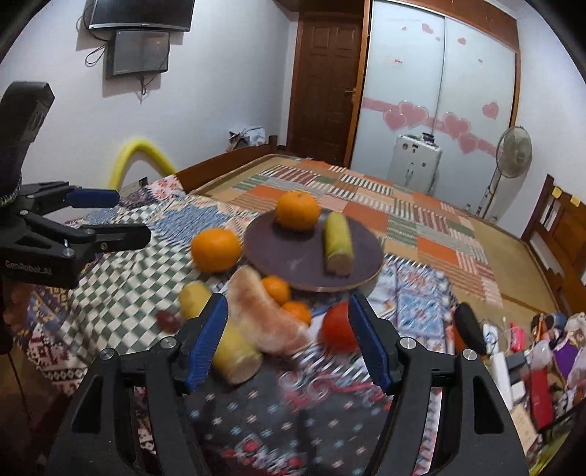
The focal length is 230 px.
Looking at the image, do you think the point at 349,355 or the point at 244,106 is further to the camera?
the point at 244,106

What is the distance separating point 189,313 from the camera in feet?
0.598

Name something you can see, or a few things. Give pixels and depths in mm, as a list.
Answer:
- peeled pomelo wedge (267, 322): 187 mm
- small dark red fruit (167, 319): 192 mm
- red tomato (338, 327): 184 mm
- dark round plate (289, 256): 299 mm

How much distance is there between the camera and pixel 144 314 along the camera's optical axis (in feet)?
0.667

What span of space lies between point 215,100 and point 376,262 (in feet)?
6.055

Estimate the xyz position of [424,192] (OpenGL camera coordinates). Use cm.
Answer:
(106.8, 39.0, -149.2)

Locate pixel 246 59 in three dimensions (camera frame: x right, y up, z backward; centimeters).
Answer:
(-37.4, 171.6, -157.7)

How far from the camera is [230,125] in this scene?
72.05 inches

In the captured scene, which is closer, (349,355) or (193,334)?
(193,334)

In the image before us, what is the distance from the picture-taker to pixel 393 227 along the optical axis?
0.783 metres

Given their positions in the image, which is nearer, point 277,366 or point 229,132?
point 277,366

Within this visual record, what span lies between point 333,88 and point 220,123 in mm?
1440

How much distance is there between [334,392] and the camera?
0.164 m

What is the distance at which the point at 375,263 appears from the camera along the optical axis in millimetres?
278

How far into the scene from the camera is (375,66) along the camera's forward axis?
4.705ft

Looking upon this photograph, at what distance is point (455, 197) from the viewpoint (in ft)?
5.485

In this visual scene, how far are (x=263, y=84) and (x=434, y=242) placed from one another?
227.2 centimetres

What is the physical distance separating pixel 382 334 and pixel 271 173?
1108 millimetres
